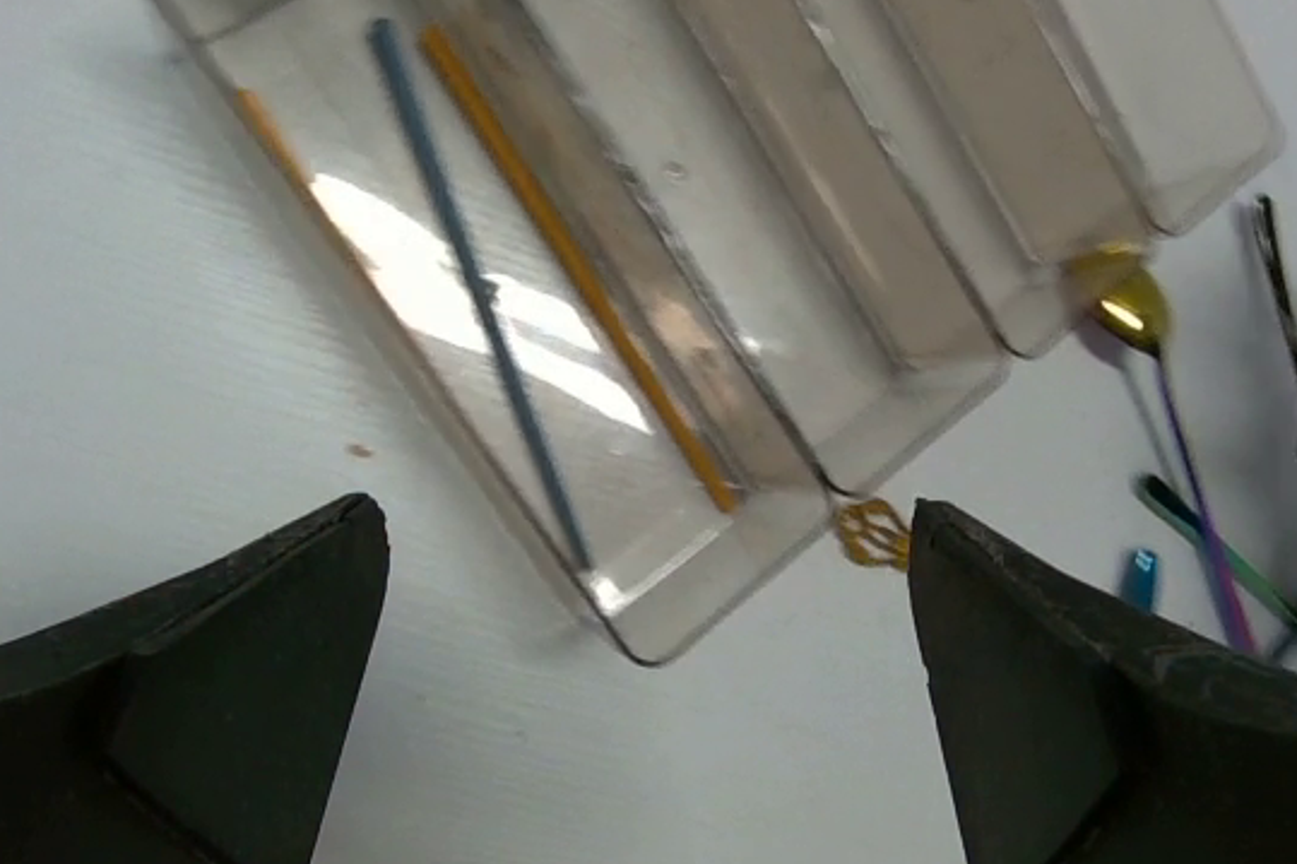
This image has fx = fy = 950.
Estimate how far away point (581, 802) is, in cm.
31.6
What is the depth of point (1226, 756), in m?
0.062
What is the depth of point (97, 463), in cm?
27.0
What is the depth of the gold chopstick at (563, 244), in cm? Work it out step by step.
Actual span ≈ 19.0 cm
Edges: (426, 32), (734, 509)
Span in pixels = √((734 − 426)² + (509 − 32)²) = 568 px
Distance = focal length × actual span / span in pixels = 950 × 19.0 / 568 = 31.8 cm
